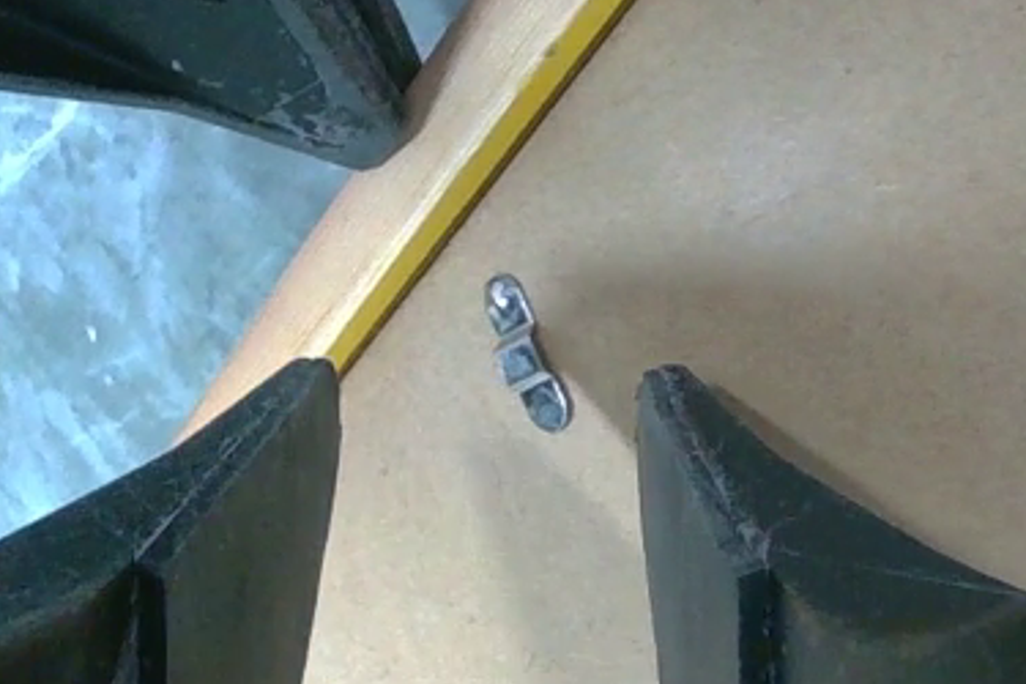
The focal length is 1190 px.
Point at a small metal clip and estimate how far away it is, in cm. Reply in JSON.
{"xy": [532, 381], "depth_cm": 16.8}
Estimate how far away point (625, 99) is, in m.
0.15
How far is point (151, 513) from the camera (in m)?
0.09
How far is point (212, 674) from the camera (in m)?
0.09
